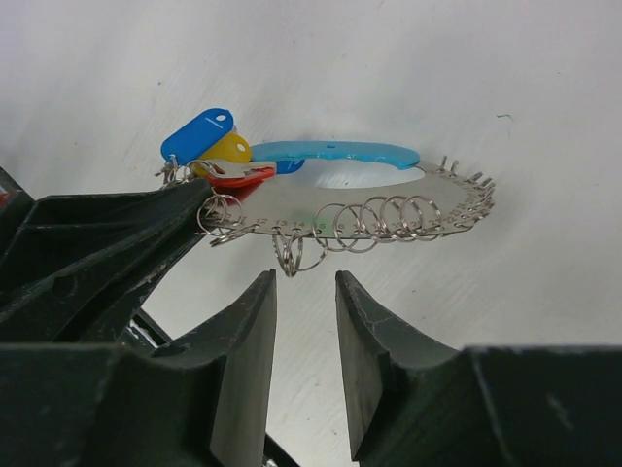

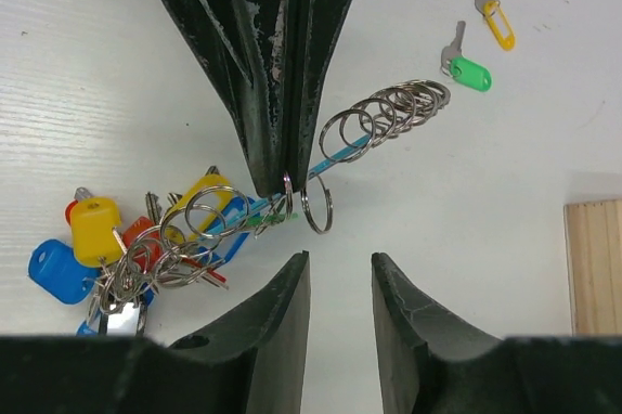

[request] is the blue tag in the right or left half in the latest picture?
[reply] left
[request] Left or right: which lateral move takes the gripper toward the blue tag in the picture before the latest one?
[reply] left
